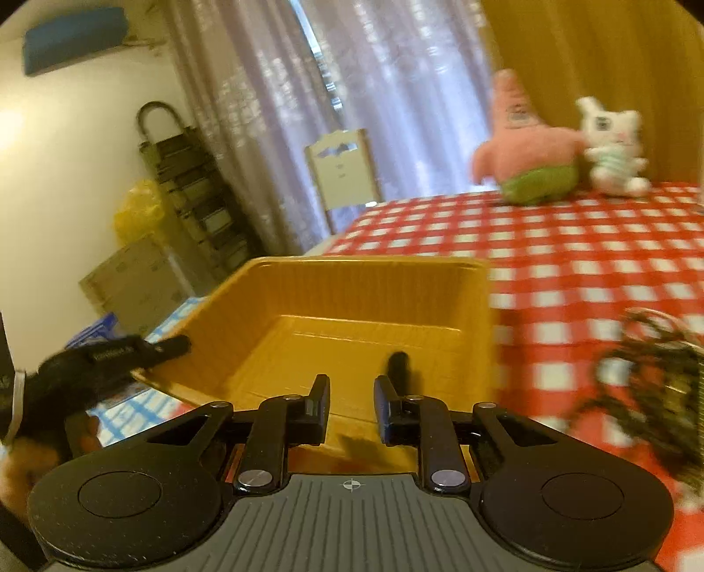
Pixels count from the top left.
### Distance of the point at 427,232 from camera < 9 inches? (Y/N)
N

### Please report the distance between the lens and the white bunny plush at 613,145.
14.3 inches

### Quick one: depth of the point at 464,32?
38.3 inches

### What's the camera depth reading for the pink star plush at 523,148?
16.9 inches

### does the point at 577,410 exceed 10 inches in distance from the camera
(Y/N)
N

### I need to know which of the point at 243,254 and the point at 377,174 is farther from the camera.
the point at 243,254

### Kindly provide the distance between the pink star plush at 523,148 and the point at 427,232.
8.6 inches

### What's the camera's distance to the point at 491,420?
3.1 inches

